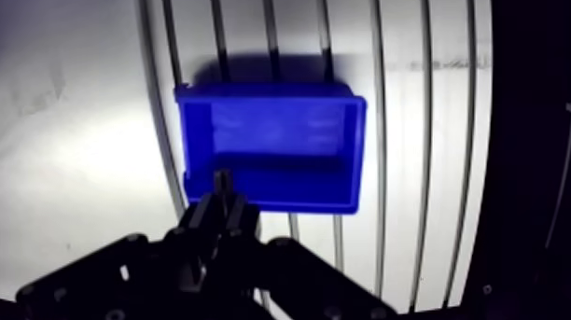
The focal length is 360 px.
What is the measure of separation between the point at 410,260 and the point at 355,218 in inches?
3.85

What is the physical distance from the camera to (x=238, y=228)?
0.14 meters

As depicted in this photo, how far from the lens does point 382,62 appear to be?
0.33 metres

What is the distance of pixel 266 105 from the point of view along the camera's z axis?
1.149ft

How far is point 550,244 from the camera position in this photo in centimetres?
144.6

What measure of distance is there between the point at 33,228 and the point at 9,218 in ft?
0.17

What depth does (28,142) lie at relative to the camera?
1.216ft

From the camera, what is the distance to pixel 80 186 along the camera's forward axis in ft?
1.28

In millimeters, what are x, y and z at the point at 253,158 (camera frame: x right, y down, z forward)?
(-33, -2, 370)

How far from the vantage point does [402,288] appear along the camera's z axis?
1.397ft

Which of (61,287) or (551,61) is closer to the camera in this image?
(61,287)

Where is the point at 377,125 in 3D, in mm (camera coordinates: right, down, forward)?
(94, -36, 357)

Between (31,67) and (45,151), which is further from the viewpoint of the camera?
(45,151)

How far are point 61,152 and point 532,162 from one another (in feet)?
5.42

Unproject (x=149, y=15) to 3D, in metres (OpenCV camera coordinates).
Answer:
(-0.138, -0.148, 0.324)

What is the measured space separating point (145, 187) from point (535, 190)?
1.64m

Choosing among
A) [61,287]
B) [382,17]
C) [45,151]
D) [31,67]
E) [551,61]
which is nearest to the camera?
[61,287]

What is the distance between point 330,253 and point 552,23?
140.9 centimetres

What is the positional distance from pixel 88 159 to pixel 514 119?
1468 millimetres

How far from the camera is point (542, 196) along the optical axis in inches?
53.65

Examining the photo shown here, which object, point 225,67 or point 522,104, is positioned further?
point 522,104

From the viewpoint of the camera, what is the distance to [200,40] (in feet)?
1.09

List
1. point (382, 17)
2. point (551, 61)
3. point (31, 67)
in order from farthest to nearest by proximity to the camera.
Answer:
point (551, 61)
point (31, 67)
point (382, 17)
